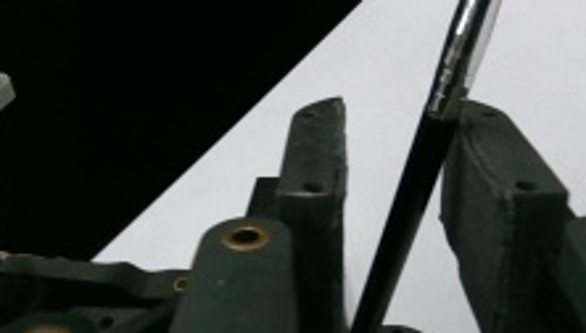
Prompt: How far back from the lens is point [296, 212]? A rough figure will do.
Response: 8 centimetres.

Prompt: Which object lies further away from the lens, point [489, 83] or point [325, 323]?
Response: Point [489, 83].

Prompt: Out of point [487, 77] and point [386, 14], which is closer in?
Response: Point [487, 77].

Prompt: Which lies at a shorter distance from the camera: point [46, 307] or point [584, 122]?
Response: Point [46, 307].

